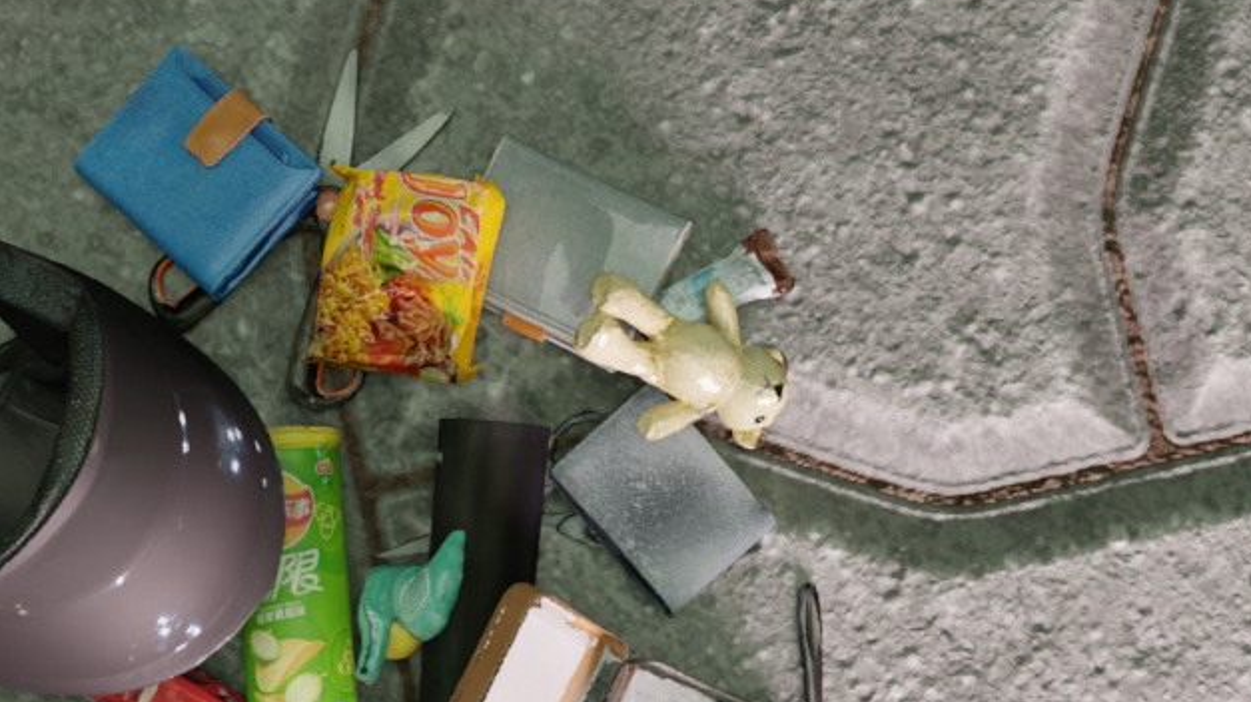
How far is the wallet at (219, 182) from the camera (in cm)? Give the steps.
Edge pixels: (121, 104), (277, 243)
Actual span parallel to the image plane ≈ 12.9 cm
Apparent span = √((277 - 121)² + (243 - 104)²) = 209 px
Focal length ≈ 1830 px
Depth = focal length × actual span / apparent span = 1830 × 12.9 / 209 = 113.0 cm
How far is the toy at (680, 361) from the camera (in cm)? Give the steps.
Edge pixels: (573, 352), (782, 353)
Actual span parallel to the image plane ≈ 12.5 cm
Apparent span = √((782 - 573)² + (353 - 352)²) = 209 px
Depth = focal length × actual span / apparent span = 1830 × 12.5 / 209 = 109.4 cm
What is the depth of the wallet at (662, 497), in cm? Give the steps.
Edge pixels: (598, 424), (726, 571)
Actual span parallel to the image plane ≈ 12.0 cm
Apparent span = √((726 - 598)² + (571 - 424)²) = 195 px
Depth = focal length × actual span / apparent span = 1830 × 12.0 / 195 = 112.6 cm
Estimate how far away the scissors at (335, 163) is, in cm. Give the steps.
Edge pixels: (437, 112), (339, 406)
Actual span parallel to the image plane ≈ 19.3 cm
Apparent span = √((437 - 339)² + (406 - 112)²) = 310 px
Depth = focal length × actual span / apparent span = 1830 × 19.3 / 310 = 113.9 cm
